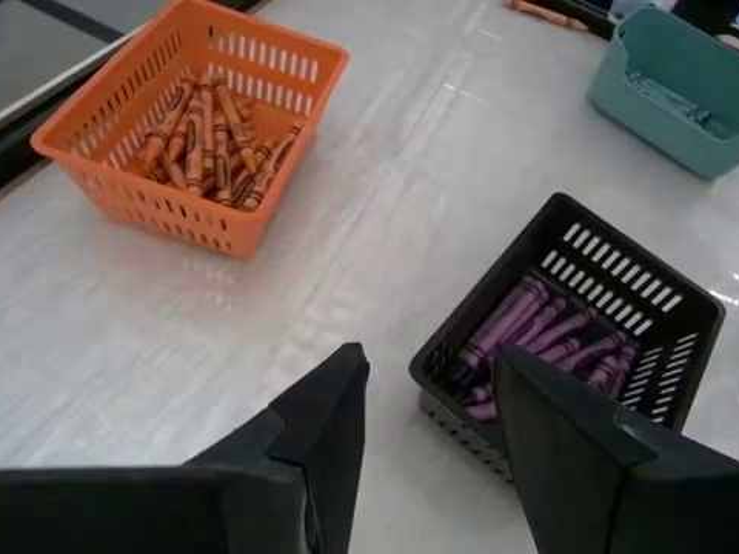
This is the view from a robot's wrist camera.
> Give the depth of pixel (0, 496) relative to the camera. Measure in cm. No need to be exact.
Roughly 4 cm from the viewpoint.
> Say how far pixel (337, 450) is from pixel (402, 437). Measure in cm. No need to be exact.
Roughly 19 cm.
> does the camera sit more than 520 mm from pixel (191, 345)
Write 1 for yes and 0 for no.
0
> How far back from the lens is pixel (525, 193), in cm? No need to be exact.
It's roughly 37 cm from the lens.
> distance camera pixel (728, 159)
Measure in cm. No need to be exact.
About 40 cm from the camera.
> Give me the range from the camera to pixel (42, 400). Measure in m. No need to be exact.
0.23 m.
